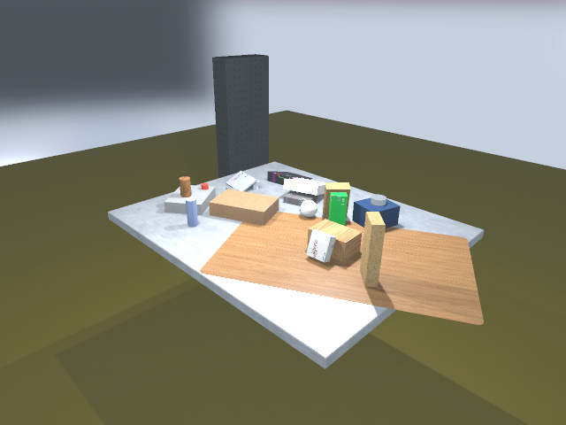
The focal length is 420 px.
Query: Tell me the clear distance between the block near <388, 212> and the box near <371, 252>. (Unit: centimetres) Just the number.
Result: 22
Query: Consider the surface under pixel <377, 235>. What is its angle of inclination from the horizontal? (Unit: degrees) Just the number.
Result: 90
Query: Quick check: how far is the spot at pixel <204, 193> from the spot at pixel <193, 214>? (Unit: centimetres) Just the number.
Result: 18
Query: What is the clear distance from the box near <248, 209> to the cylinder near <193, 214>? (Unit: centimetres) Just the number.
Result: 7
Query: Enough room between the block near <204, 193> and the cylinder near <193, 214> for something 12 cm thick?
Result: Nope
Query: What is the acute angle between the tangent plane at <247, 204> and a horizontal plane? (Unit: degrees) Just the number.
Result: 1
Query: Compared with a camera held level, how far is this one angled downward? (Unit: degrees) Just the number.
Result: 25
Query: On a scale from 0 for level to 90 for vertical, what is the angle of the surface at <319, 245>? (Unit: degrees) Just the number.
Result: 69
